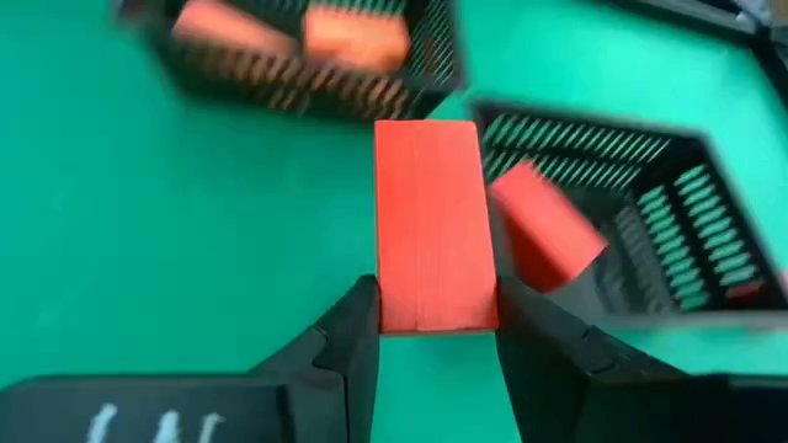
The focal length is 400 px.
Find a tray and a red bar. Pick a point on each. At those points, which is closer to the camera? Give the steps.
Tray: at (640, 211), depth ≈ 24.1 cm
Red bar: at (426, 224), depth ≈ 10.2 cm
Depths: 10.2 < 24.1
Closer: red bar
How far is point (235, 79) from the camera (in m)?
0.180
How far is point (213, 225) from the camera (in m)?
0.171
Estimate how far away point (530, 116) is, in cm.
18.7
